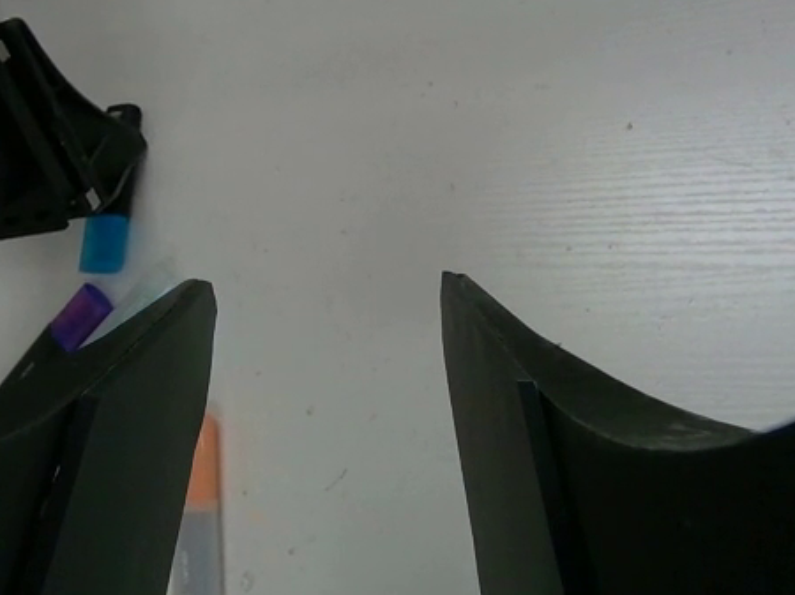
1. Say how far the tool tip is from the orange cap. (Unit: m)
My estimate: 0.231m.
